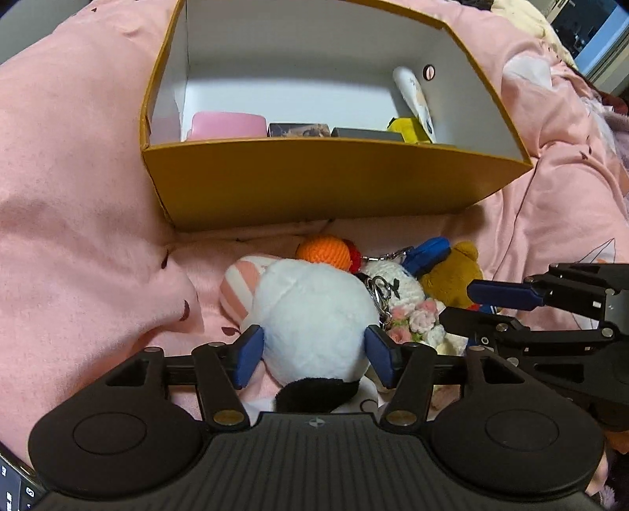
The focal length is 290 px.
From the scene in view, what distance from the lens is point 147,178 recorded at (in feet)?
0.551

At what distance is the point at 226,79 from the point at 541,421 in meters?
0.359

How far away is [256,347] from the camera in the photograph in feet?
0.409

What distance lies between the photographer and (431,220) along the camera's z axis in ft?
0.936

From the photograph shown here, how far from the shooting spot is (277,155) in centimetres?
14.7

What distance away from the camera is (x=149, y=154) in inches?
4.64

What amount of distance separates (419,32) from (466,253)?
272mm

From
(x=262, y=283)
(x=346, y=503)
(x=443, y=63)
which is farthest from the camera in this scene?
(x=443, y=63)

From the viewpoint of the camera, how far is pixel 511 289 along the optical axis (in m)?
0.155

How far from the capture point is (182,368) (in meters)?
0.082

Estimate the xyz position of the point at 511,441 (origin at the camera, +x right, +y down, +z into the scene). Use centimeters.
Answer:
(4.2, 3.9, 4.3)

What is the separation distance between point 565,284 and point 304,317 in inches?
6.45

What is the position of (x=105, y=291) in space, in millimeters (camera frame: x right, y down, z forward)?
(-103, 15, 116)

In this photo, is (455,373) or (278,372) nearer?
(455,373)

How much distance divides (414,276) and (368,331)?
0.118m

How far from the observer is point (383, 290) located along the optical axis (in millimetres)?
208

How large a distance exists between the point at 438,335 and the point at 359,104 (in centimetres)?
26.6

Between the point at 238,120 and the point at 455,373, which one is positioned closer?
the point at 455,373

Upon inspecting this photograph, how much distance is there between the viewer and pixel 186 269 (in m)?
0.191

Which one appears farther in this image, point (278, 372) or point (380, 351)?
point (278, 372)

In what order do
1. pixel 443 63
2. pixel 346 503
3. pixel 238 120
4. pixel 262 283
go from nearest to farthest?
pixel 346 503 < pixel 262 283 < pixel 238 120 < pixel 443 63

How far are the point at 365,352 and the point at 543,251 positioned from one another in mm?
234

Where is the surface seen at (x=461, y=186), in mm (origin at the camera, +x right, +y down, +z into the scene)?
(127, -64, 225)
